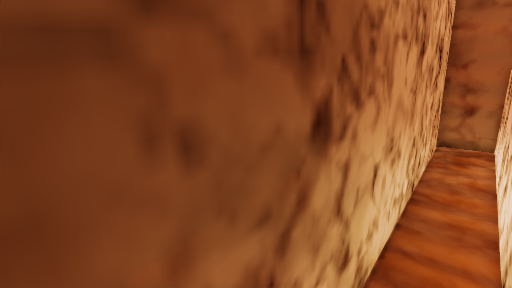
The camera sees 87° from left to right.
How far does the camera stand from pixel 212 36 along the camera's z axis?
6.2cm

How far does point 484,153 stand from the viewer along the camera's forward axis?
436 millimetres

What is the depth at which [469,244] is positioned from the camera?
236mm

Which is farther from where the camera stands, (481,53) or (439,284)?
(481,53)

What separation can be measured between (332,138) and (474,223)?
9.48 inches

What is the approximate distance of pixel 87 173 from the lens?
4.6cm

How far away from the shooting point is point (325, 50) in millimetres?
107

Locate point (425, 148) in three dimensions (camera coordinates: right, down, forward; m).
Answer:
(0.238, 0.006, 0.380)

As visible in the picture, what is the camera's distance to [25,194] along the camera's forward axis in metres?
0.040

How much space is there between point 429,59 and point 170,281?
1.134ft

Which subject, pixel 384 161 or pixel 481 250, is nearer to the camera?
pixel 384 161

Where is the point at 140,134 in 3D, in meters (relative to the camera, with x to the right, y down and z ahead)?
(-0.022, -0.002, 0.052)

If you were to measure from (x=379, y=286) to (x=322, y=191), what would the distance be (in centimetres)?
12.9

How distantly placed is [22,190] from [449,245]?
0.295 m

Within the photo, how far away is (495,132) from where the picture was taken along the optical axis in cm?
43.1

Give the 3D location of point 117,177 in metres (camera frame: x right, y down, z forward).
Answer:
(-0.026, 0.006, 0.050)

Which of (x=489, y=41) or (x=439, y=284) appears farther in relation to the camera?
(x=489, y=41)

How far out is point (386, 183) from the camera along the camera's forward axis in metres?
0.221

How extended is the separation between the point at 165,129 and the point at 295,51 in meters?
0.054

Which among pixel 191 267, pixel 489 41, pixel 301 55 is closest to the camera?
pixel 191 267

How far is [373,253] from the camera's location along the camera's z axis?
219 mm

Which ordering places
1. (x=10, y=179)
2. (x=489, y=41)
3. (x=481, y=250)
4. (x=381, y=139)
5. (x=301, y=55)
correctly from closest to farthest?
(x=10, y=179), (x=301, y=55), (x=381, y=139), (x=481, y=250), (x=489, y=41)

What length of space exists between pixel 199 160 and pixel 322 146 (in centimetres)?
6.7
